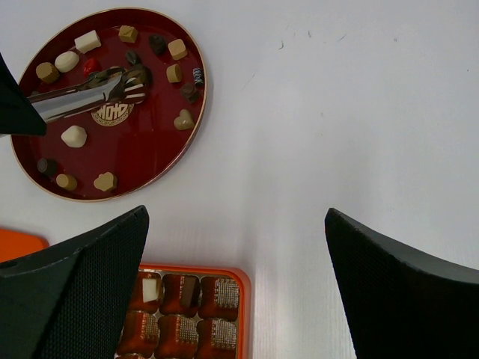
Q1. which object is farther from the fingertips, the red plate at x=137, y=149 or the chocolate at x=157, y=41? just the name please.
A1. chocolate

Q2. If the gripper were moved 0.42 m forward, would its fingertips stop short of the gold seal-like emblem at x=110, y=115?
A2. No.

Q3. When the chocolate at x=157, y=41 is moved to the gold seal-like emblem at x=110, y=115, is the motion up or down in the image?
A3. down

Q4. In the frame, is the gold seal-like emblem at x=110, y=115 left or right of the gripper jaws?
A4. left

